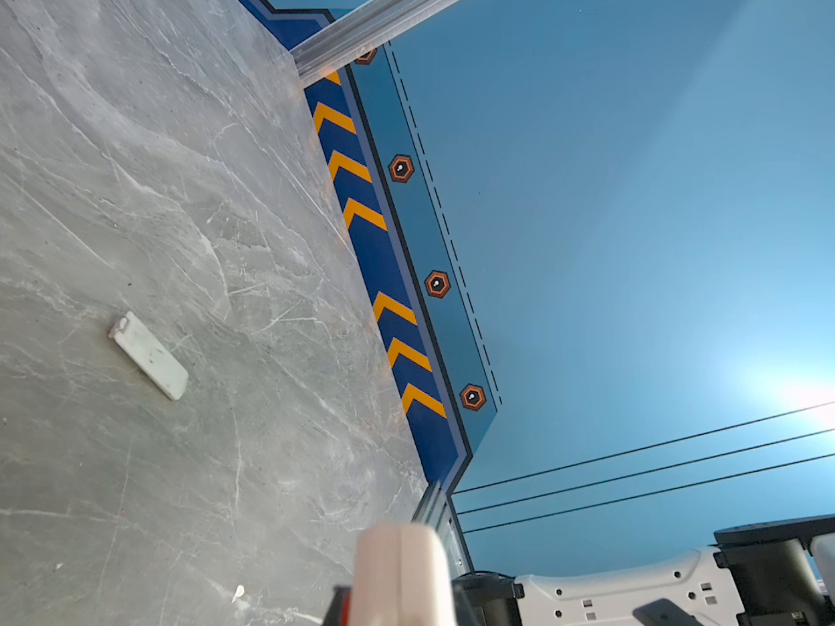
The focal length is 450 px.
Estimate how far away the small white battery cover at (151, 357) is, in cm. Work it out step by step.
Physical size ≈ 6.1 cm
Edges: (117, 321), (184, 391)
Size in pixels = √((184 − 117)² + (391 − 321)²) = 97 px
Depth = focal length × physical size / size in pixels = 450 × 6.1 / 97 = 28.3 cm
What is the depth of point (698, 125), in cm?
65.5
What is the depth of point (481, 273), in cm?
76.7
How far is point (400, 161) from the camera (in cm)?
77.7
